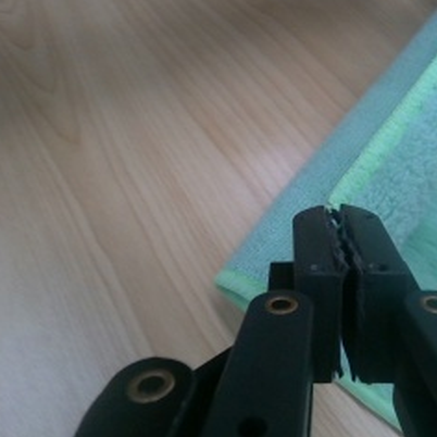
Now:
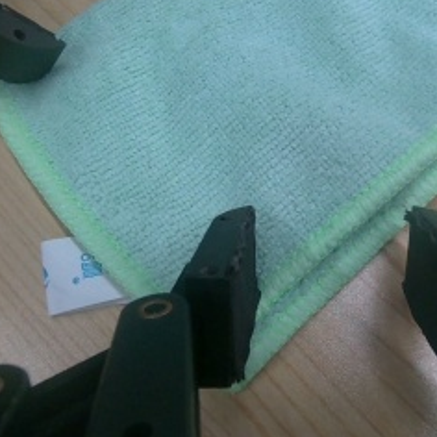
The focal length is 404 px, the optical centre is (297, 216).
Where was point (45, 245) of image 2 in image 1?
hidden
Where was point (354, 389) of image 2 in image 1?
out of view
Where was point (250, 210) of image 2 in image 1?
on the gripper
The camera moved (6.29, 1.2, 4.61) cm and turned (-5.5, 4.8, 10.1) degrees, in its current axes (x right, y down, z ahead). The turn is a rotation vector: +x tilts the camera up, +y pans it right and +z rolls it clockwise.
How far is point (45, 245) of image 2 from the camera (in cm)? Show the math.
Match in image 1: hidden, so can't triangulate
Estimated depth ≈ 11.5 cm
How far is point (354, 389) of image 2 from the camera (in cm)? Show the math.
Match in image 1: out of view, so can't triangulate
Estimated depth ≈ 10.2 cm
